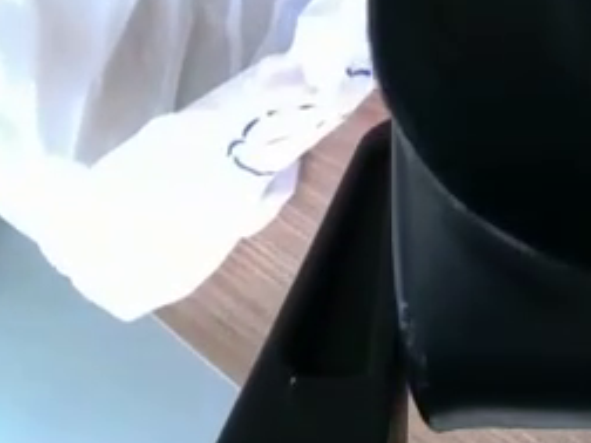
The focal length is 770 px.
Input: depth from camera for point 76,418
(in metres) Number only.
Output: 1.565
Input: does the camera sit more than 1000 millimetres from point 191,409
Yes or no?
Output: Yes.
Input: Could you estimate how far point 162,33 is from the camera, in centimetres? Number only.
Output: 43.0
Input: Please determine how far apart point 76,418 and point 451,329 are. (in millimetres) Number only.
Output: 1582
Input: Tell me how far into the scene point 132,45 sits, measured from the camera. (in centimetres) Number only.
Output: 44.3
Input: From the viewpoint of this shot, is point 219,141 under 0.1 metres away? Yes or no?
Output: No.
